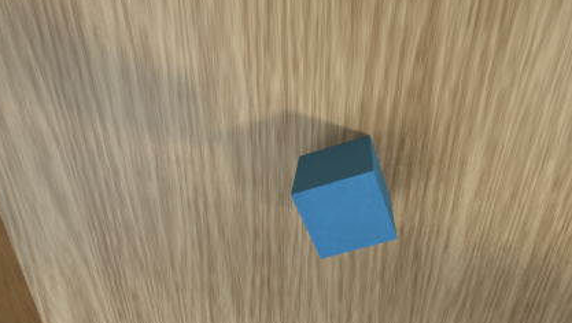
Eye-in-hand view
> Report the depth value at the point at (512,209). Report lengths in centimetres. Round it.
19cm.
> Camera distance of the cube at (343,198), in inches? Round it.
6in.
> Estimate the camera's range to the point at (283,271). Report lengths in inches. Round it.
9in.
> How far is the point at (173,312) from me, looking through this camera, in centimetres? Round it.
24cm.
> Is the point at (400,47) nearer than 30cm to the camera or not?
Yep.
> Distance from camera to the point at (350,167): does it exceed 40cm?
Nope.
